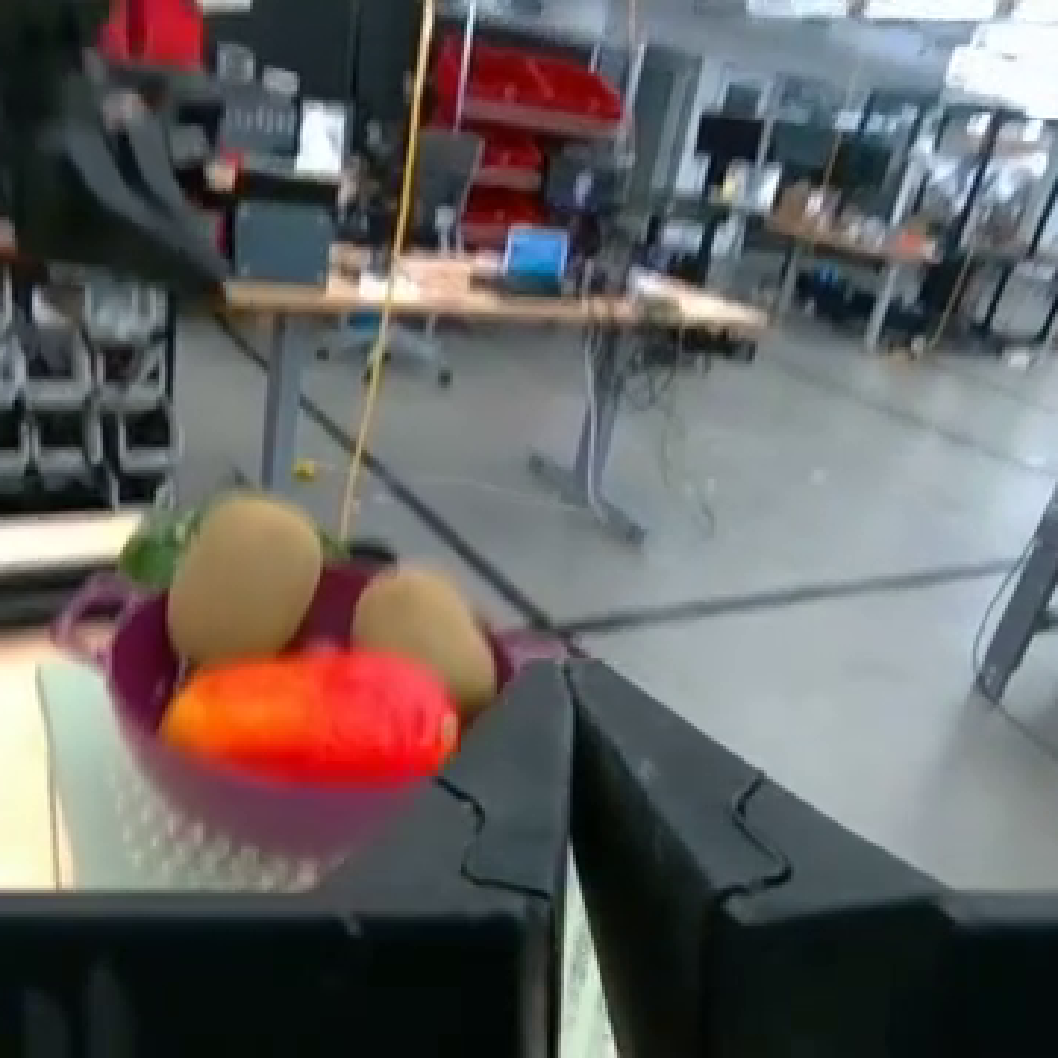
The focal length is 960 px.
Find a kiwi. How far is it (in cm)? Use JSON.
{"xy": [248, 571], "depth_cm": 35.8}
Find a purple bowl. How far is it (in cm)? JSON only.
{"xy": [301, 821], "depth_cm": 29.6}
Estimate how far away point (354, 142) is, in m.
4.631
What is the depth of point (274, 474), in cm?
291.8
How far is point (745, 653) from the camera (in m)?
2.655
